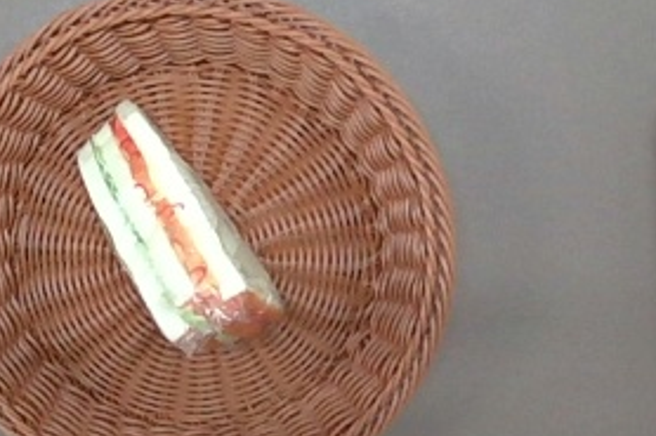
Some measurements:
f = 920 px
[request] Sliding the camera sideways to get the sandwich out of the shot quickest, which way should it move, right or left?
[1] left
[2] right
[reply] 2
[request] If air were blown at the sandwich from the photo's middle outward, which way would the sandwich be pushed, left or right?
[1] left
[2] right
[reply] 1
